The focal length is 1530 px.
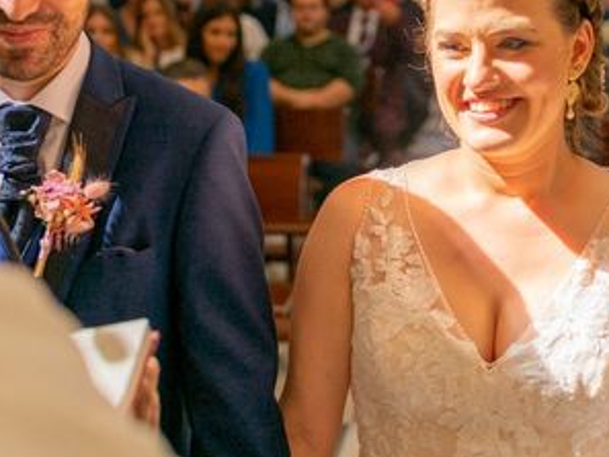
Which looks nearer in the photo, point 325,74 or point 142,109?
point 142,109

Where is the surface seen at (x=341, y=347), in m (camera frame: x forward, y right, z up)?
(2.21, 0.05, -0.17)

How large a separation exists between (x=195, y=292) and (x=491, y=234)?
539 mm

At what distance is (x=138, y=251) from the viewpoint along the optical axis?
1853mm

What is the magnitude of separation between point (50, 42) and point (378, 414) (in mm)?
723

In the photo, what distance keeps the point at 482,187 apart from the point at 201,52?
4693mm

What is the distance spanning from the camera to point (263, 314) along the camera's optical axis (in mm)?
1921

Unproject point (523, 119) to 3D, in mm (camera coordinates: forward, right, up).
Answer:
(2120, 305, 151)

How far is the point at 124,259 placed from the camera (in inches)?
72.4

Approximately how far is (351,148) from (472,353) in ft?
20.4

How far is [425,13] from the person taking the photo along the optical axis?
227 centimetres

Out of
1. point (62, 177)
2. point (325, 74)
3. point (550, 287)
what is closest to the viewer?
point (62, 177)

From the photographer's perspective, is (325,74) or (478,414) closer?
(478,414)

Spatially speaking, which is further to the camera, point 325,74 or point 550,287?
point 325,74

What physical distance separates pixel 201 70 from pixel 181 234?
4.37 m

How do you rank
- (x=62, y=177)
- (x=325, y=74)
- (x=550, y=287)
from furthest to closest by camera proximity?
1. (x=325, y=74)
2. (x=550, y=287)
3. (x=62, y=177)

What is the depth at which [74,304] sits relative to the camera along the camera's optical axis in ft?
5.99

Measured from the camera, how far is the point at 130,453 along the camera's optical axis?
0.84m

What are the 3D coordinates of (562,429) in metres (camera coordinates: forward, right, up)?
(2.12, 0.36, -0.28)

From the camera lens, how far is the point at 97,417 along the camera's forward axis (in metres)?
0.83

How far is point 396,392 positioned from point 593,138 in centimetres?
56

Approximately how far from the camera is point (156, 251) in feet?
6.10

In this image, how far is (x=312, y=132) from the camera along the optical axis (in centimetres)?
747
